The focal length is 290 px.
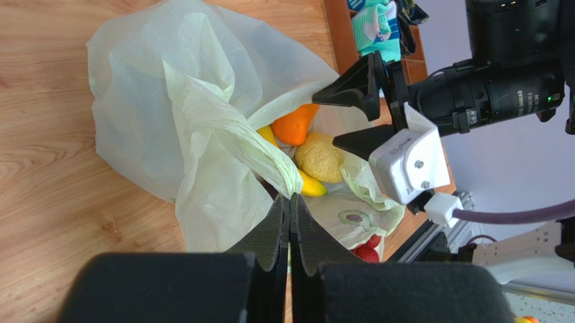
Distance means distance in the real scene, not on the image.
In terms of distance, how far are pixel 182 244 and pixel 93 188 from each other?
118mm

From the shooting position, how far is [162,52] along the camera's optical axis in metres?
0.24

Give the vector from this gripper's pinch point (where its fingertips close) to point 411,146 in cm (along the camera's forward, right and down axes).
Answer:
(4.7, 8.1, -3.1)

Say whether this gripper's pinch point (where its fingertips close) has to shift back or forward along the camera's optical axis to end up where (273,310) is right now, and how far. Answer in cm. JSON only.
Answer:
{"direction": "back", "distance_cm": 9.0}

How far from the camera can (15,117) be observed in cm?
28.2

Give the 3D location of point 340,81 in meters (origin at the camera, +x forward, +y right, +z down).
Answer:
(0.315, 0.053, -0.090)

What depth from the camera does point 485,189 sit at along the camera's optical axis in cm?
82.1

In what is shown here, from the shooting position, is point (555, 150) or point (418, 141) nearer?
point (418, 141)

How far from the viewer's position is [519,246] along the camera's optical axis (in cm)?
45.1

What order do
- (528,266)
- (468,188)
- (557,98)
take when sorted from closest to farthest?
(557,98), (528,266), (468,188)

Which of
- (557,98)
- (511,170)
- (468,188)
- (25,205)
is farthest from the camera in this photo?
(468,188)

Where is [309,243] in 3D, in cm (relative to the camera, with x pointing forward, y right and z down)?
(8.7, 0.5, 2.4)

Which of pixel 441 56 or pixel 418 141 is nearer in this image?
pixel 418 141

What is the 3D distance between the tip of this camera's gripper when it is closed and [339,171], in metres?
0.31

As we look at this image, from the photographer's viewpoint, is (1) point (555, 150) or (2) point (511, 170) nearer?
(1) point (555, 150)

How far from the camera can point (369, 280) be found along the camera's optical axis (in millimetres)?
33

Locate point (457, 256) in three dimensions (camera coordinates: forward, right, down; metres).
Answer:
(0.607, 0.349, 0.194)

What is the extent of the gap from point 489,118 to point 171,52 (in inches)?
10.67

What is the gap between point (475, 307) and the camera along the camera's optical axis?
0.03 metres

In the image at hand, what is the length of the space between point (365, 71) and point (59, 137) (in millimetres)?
322

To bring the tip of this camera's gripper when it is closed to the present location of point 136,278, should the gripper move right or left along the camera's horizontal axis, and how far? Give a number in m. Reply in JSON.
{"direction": "left", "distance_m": 0.017}

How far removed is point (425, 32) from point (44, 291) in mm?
921

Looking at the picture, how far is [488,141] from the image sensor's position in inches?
30.26

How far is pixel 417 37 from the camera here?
2.263 ft

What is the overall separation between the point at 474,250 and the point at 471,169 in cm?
34.5

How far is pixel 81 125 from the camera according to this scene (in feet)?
1.03

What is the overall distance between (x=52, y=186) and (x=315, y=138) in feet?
1.05
